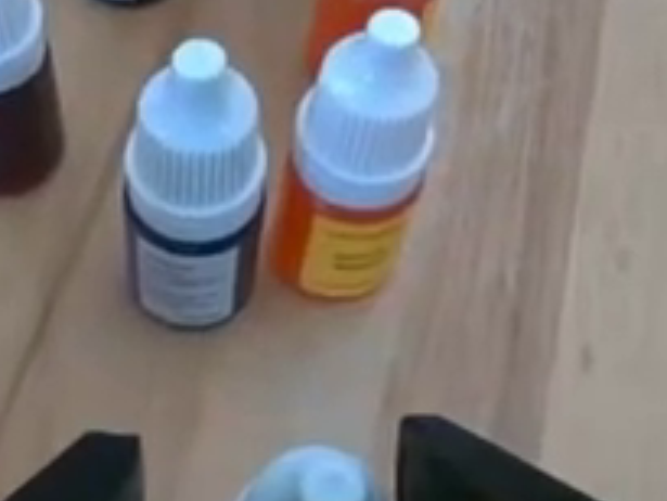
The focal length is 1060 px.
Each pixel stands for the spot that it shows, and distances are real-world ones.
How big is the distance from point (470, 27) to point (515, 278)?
0.165ft

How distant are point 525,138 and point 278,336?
5.6 cm

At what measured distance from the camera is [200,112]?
0.393ft

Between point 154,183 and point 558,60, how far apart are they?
89 millimetres

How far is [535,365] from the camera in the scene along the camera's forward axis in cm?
15.8

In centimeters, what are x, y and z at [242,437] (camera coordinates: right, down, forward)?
(-1.3, 2.6, 14.6)

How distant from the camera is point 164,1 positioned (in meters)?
0.185

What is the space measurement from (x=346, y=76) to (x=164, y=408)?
5.3 centimetres

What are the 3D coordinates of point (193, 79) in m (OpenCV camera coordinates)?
(-0.016, -0.019, 0.118)

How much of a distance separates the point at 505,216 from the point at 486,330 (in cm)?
2.1

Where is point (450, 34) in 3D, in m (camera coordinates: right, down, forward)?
(0.019, -0.038, 0.189)

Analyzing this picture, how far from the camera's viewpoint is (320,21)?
0.569 ft

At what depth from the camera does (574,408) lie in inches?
6.12

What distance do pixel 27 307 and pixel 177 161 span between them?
1.70 inches

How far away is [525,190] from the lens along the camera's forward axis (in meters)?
0.174

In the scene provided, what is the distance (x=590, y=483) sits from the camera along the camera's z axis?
5.91 inches

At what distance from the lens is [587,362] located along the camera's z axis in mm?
160

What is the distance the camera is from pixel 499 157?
177 mm
